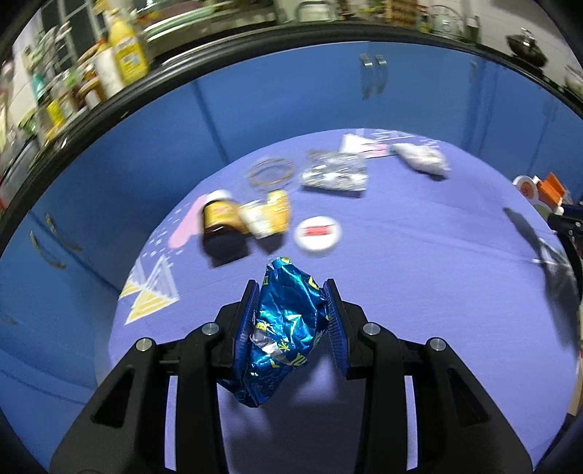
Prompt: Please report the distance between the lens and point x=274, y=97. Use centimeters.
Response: 34.2

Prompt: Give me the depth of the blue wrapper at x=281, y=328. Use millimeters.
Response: 88

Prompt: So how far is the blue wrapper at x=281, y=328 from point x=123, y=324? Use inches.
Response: 8.2

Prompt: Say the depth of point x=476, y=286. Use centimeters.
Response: 15.0

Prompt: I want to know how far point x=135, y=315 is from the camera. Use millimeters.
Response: 186

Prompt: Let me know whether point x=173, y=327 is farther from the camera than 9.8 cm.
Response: yes

